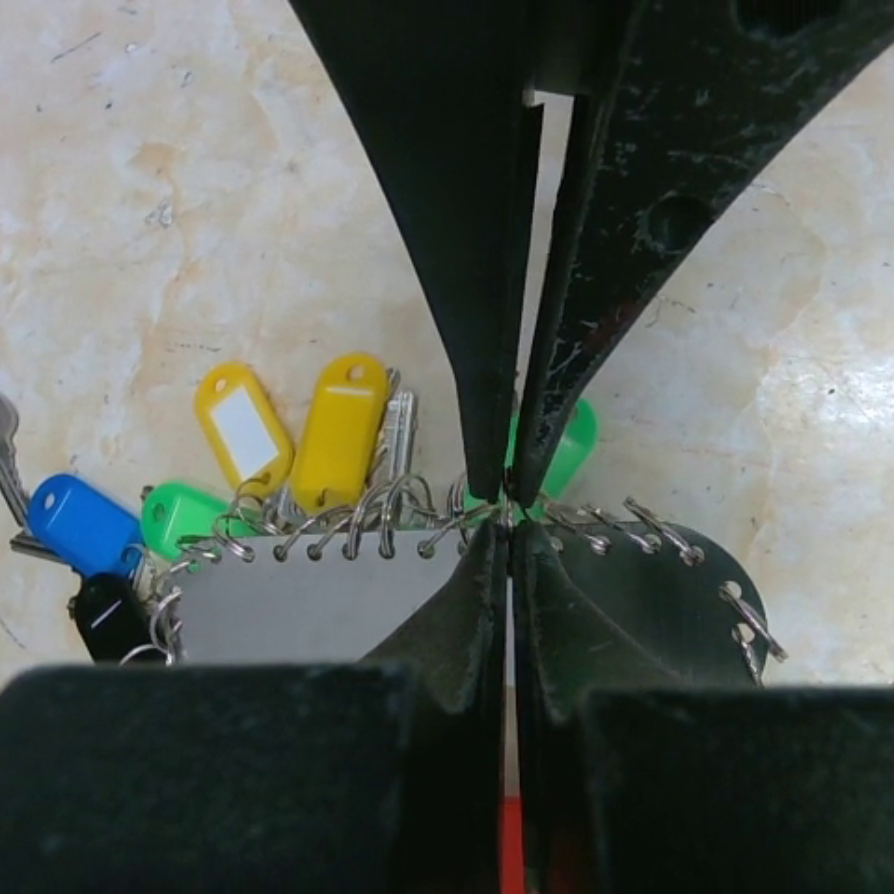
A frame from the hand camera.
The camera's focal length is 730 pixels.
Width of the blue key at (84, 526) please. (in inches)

Roughly 0.9 inches

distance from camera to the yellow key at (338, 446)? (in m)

Roughly 0.201 metres

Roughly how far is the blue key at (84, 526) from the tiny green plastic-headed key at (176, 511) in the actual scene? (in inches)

Roughly 1.3 inches

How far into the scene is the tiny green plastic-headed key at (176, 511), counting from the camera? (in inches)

Roughly 8.5 inches

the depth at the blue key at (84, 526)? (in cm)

Roughly 22.2 centimetres

